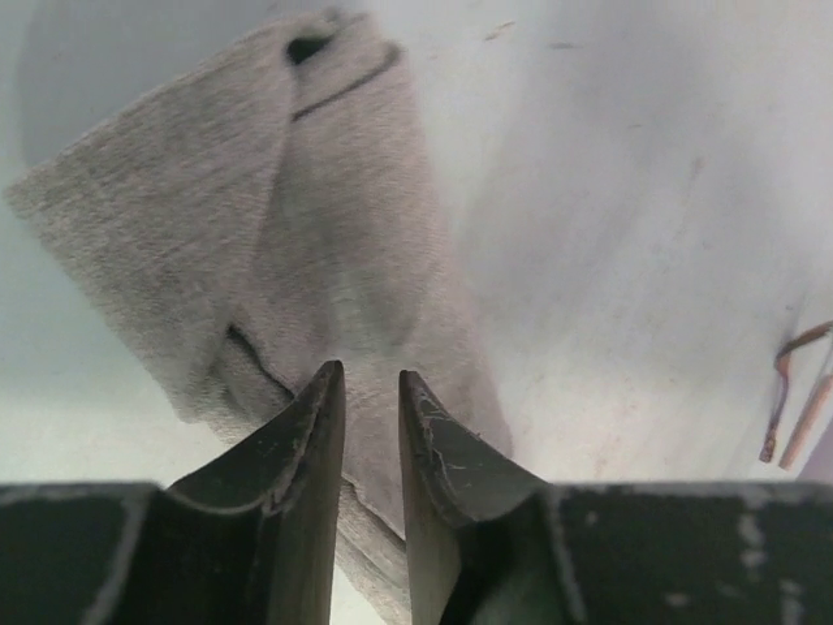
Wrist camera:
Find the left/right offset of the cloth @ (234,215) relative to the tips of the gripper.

Left: 3 cm

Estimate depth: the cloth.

Approximately 13 cm

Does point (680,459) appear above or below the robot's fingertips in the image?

Below

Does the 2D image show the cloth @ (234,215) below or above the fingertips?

Above

